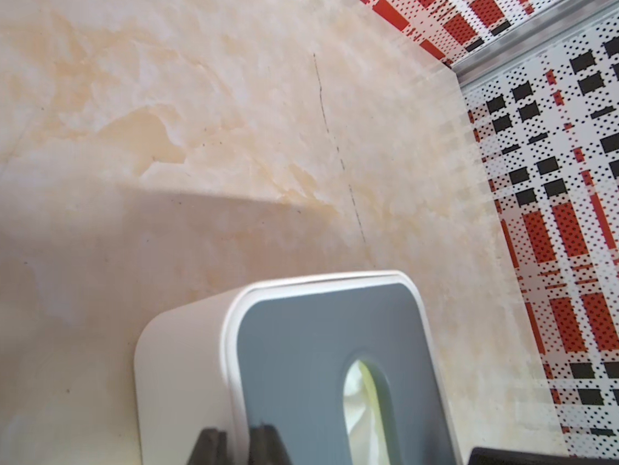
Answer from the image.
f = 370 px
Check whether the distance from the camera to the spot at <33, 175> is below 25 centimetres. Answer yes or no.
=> yes
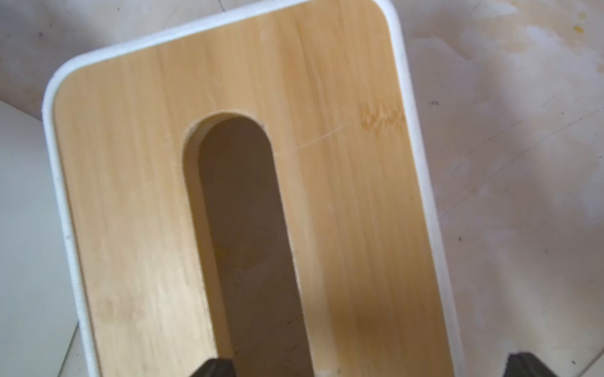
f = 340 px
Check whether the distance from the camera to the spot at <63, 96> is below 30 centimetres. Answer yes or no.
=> yes
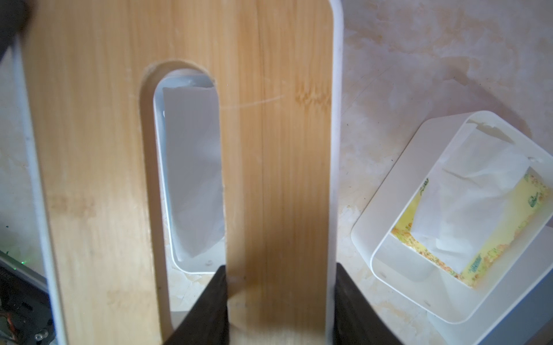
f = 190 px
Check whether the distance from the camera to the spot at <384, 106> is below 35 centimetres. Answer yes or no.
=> yes
